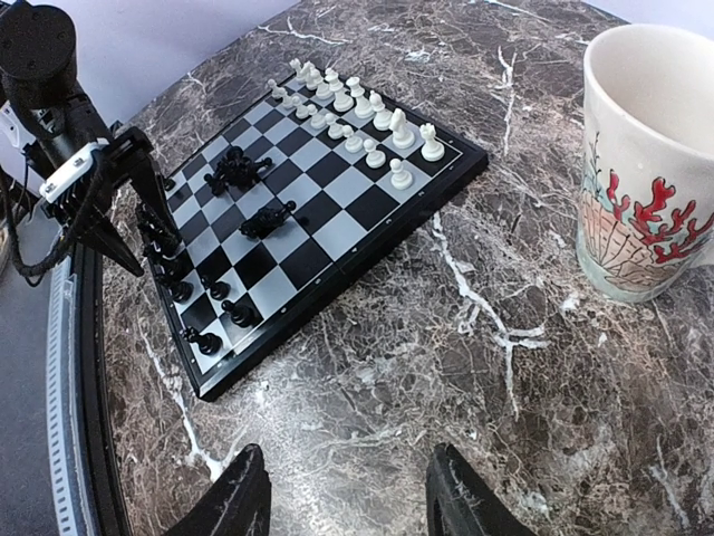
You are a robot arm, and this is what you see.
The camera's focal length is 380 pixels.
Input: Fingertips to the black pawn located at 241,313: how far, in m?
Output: About 0.192 m.
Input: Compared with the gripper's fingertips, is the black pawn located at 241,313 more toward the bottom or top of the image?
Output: The black pawn located at 241,313 is nearer the top of the image than the gripper's fingertips.
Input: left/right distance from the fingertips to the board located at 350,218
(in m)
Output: It comes to 0.002 m right.
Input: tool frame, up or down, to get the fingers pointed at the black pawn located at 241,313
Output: The gripper should go down.
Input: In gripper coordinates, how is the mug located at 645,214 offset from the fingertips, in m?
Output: You'd move 0.122 m right, 0.054 m up and 0.059 m forward.
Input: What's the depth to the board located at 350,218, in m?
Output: About 0.282 m from the camera.
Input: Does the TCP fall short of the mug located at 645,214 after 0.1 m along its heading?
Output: no
